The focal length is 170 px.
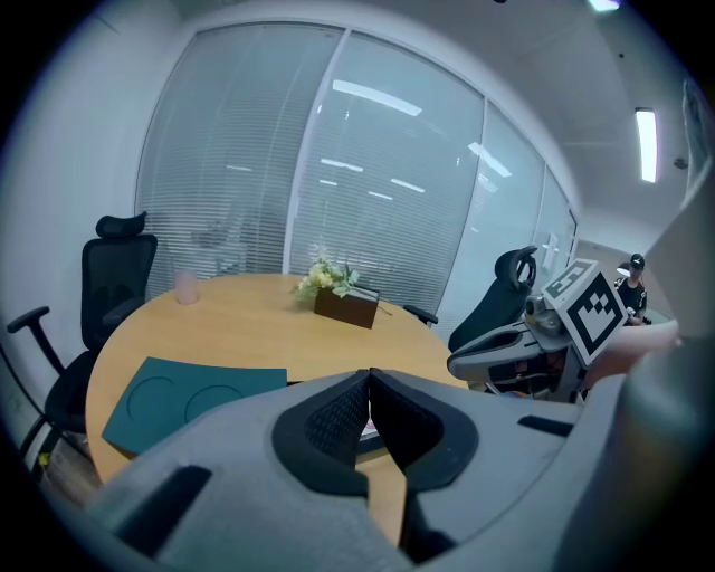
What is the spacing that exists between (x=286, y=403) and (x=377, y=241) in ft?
3.100

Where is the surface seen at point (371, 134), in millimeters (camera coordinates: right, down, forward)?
(58, -813, 728)

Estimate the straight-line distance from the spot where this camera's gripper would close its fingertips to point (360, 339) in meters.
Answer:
0.373

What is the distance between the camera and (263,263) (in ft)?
2.730

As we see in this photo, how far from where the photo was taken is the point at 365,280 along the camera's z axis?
3.316 ft

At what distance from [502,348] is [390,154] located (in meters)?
1.022

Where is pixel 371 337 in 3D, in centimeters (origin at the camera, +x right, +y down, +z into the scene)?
(3.2, 15.5, 48.4)

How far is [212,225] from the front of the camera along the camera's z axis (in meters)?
0.698

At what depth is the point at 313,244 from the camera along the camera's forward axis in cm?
86.8

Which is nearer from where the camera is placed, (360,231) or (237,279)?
(237,279)

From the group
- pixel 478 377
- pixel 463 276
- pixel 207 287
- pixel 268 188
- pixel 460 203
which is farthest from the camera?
pixel 463 276

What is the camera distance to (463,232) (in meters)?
1.050

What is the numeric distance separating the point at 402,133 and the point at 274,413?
3.888 feet

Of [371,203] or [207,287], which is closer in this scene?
[207,287]

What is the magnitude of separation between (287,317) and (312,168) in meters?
0.737

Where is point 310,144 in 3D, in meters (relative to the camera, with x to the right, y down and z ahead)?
(-0.255, -0.712, 0.687)

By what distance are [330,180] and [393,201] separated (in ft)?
1.203

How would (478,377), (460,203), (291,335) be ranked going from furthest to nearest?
1. (460,203)
2. (291,335)
3. (478,377)

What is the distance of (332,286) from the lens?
0.507 m

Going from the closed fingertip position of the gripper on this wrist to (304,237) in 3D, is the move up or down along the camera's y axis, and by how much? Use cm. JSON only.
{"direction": "up", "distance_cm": 30.7}

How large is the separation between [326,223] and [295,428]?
90.1cm

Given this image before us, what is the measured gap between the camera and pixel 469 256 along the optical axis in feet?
3.704

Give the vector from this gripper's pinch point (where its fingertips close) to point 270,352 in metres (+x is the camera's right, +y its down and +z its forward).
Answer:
(-0.208, 0.096, 0.227)

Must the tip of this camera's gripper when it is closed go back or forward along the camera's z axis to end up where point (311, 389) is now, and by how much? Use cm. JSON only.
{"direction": "back", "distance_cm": 3.4}

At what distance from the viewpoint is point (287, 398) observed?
0.215 ft

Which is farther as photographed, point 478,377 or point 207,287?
point 207,287

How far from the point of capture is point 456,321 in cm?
132.2
